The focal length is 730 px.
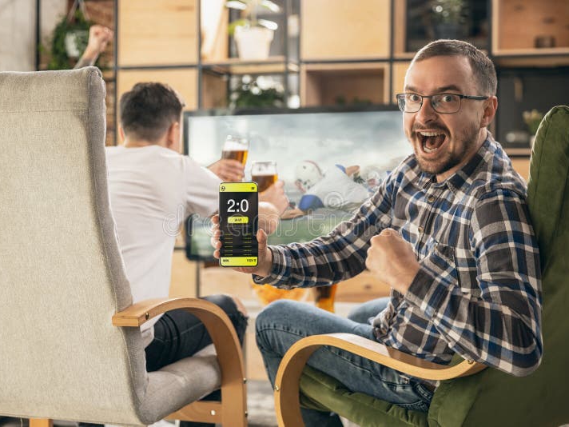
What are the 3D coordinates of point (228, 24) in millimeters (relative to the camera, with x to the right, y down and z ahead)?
(-317, -1077, 4175)

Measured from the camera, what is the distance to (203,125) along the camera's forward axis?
3603 mm

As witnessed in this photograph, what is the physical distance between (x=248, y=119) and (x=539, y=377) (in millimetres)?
2331

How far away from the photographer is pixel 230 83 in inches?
169

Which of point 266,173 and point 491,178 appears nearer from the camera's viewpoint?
point 491,178

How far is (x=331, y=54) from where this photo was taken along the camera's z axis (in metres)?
3.78

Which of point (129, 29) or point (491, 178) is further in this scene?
point (129, 29)

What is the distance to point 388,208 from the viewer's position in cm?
190

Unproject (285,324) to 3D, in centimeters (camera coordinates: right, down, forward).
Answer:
(0, 28, 184)

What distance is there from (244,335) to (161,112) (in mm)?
767

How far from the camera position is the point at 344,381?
171 cm

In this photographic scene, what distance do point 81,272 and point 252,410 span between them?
157 cm

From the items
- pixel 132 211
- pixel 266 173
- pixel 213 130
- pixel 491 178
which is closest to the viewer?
pixel 491 178

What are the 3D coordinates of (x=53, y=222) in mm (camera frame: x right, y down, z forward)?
(-499, 20, 1585)

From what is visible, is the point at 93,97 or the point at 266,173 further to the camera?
the point at 266,173

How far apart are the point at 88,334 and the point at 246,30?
103 inches

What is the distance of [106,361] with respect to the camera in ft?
5.35

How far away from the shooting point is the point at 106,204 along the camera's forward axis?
1589 mm

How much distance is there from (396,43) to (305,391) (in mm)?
2555

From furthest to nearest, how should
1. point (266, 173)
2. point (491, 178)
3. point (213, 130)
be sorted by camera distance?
point (213, 130)
point (266, 173)
point (491, 178)

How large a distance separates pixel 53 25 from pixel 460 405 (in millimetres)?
3809

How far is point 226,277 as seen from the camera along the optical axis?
3769 mm

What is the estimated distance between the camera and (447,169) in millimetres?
1623
